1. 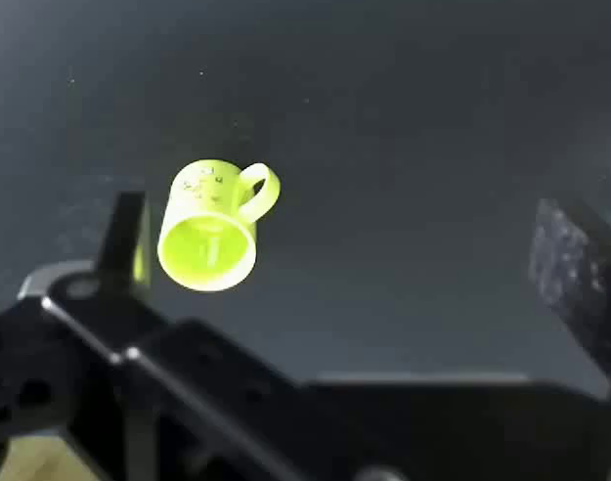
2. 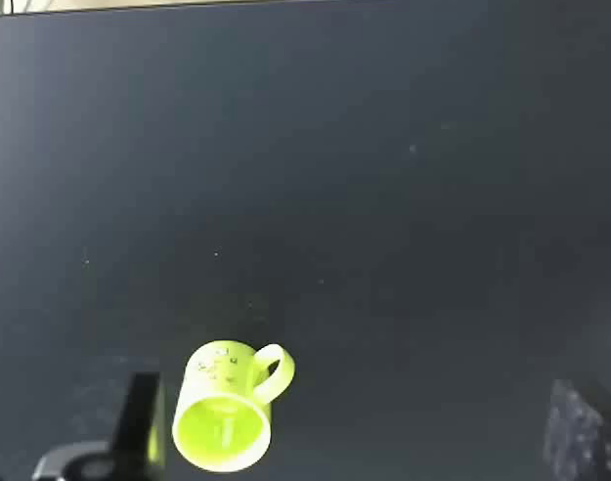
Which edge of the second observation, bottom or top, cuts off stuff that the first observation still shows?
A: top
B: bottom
B
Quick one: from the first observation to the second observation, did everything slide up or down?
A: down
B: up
A
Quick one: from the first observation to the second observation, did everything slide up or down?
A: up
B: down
B
